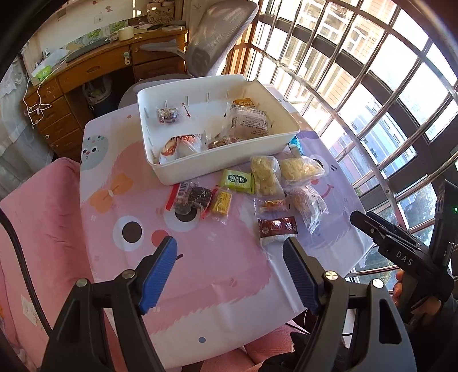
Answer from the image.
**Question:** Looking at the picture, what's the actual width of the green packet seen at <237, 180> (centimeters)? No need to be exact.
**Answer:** 4 cm

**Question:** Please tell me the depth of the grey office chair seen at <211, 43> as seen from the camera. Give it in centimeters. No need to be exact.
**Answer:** 55 cm

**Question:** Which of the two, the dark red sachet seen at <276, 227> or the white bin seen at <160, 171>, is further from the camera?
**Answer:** the dark red sachet

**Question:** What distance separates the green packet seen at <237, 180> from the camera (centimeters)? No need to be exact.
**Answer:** 34 cm

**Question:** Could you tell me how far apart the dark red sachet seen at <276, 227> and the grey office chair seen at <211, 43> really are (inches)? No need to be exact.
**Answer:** 30 in

